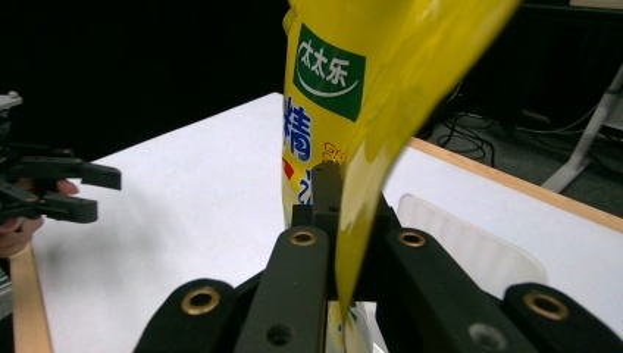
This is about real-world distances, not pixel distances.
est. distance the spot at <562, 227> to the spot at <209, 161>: 48.7 cm
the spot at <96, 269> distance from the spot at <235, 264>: 16.2 cm
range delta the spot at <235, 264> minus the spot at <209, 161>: -17.3 cm
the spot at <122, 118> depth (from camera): 88.3 cm
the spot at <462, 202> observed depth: 40.2 cm
